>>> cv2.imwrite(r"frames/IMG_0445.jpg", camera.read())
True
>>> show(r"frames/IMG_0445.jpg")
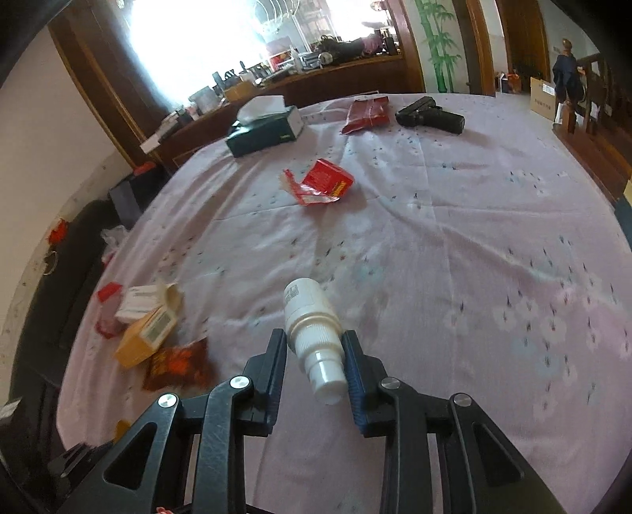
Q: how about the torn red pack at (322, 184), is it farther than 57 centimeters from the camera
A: no
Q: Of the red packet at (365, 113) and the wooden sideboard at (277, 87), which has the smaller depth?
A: the red packet
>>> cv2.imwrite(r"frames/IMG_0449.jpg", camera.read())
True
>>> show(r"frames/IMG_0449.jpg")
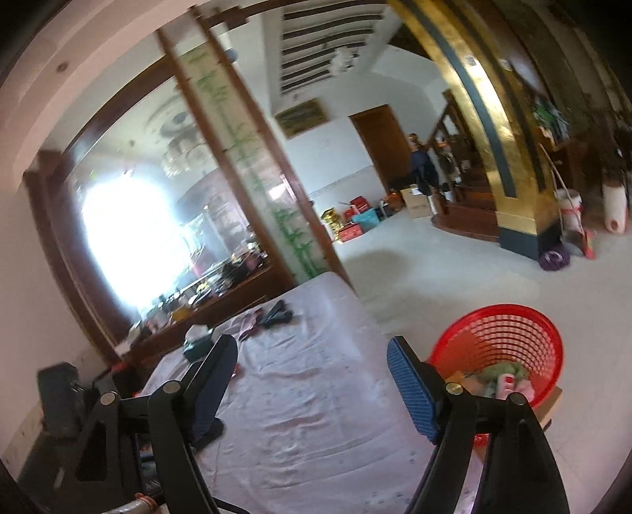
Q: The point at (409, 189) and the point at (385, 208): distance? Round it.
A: around 100 centimeters
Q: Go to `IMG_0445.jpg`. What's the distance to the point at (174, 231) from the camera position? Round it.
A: around 36 centimeters
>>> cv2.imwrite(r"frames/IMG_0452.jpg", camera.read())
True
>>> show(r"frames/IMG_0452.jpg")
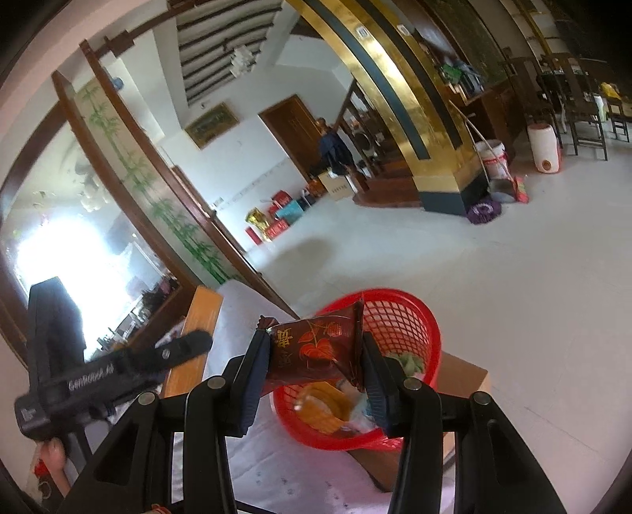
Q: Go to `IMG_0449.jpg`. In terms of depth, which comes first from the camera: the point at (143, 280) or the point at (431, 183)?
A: the point at (143, 280)
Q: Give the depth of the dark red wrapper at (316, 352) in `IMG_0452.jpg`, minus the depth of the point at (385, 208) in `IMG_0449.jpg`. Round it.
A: -423 centimeters
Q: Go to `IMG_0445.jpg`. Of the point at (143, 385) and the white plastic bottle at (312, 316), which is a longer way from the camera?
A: the point at (143, 385)
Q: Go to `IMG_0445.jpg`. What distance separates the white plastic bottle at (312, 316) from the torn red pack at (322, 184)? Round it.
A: around 20 centimeters
